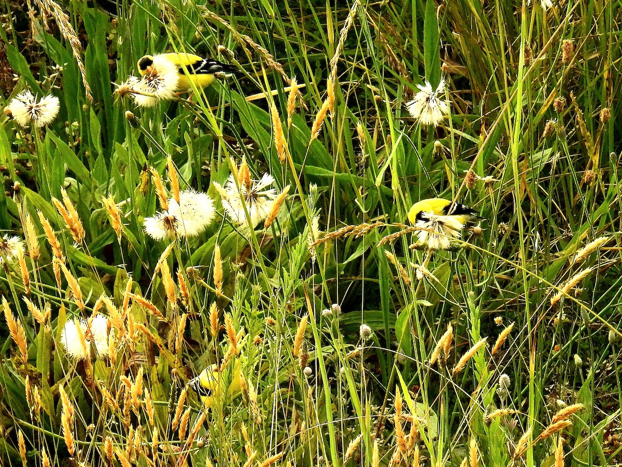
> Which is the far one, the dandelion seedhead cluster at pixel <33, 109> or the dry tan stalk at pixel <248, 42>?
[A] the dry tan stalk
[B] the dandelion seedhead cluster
B
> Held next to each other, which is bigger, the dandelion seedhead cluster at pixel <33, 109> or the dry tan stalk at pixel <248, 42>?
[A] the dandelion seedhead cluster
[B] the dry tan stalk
B
